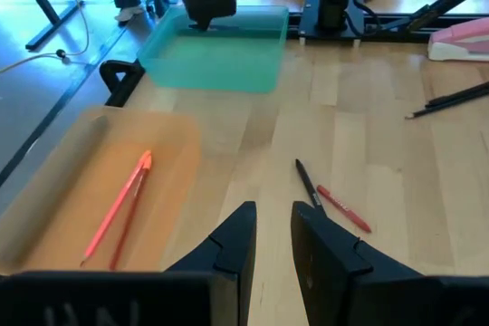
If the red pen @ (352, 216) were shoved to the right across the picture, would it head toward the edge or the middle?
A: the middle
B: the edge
B
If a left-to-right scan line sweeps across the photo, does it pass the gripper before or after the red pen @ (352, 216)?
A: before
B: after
A
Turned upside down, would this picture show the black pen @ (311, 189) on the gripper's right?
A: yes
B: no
B
